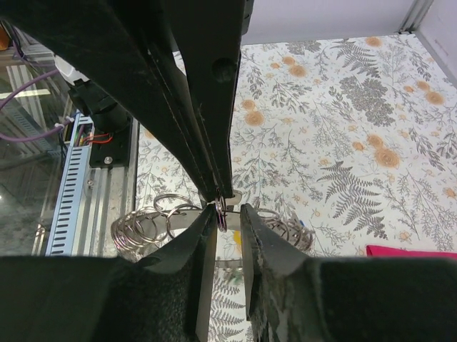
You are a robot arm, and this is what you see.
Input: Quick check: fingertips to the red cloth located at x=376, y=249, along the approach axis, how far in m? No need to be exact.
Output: About 0.10m
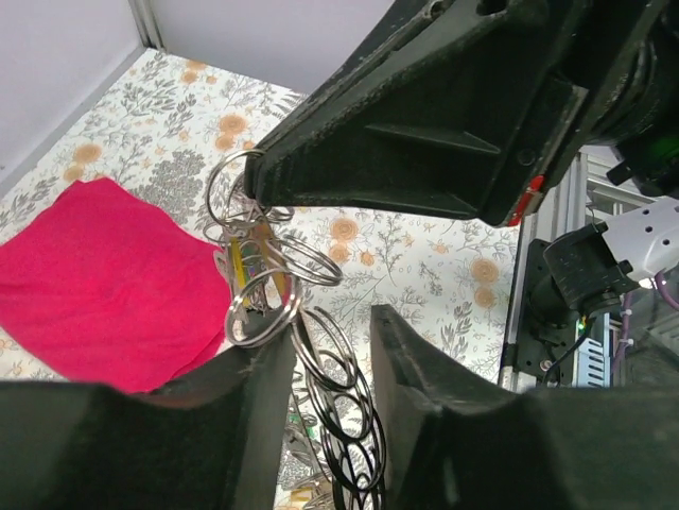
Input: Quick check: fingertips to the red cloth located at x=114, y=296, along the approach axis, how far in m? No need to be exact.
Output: About 0.20m
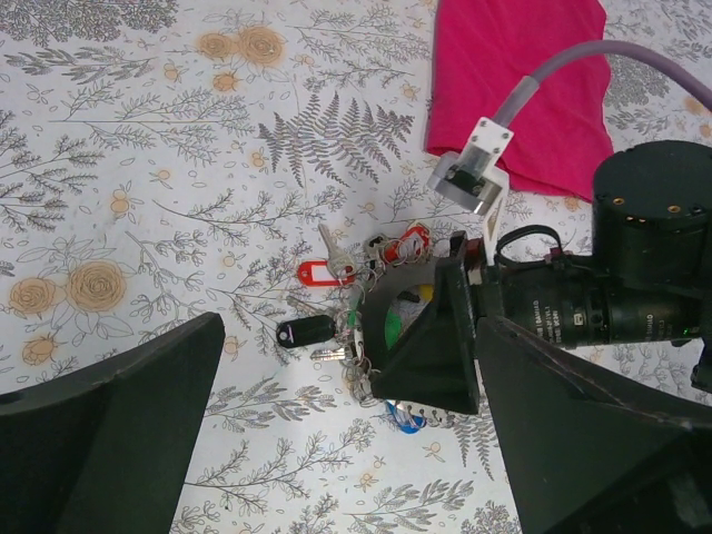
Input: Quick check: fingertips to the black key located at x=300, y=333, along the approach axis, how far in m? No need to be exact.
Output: About 0.10m
